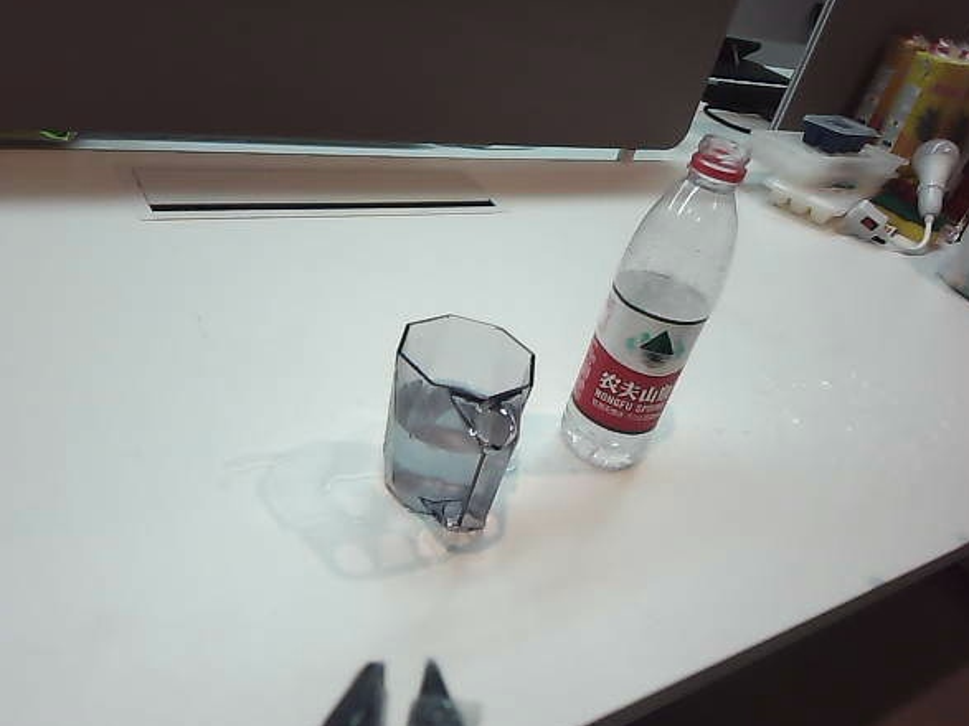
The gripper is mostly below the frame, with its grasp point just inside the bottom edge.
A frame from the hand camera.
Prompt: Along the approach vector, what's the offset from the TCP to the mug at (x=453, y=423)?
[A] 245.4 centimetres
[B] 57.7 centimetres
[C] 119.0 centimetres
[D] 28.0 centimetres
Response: D

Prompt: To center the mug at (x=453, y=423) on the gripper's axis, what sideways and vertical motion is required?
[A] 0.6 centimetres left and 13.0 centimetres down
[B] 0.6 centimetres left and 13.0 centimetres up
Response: A

